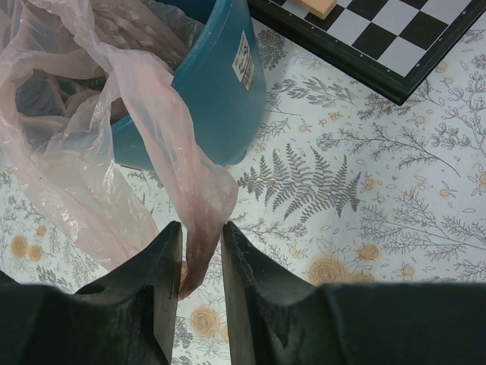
Input: If you covered the half of the photo that does show the part of the bag located at <44, 75>, which half would stay visible, left or right?
Output: right
Input: Suppose the left side of the image were blacked out. Would the part of the checkerboard located at <399, 33> be hidden?
Output: no
